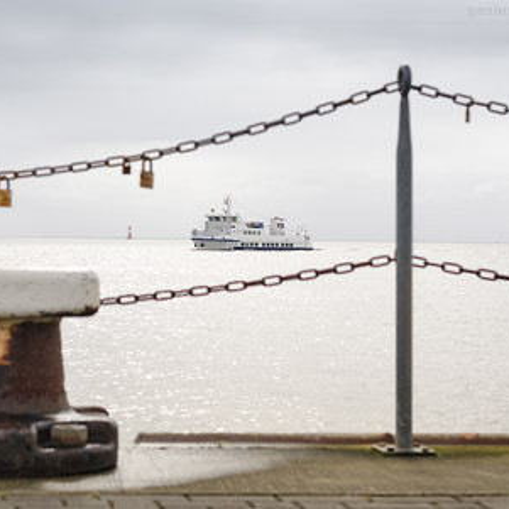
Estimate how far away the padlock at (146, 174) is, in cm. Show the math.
Edge pixels: (147, 159), (146, 189)
Real size ≈ 17.1 cm
Size in pixels = √((147 - 146)² + (189 - 159)²) = 30 px
Focal length ≈ 990 px
Depth = focal length × real size / size in pixels = 990 × 17.1 / 30 = 564.3 cm
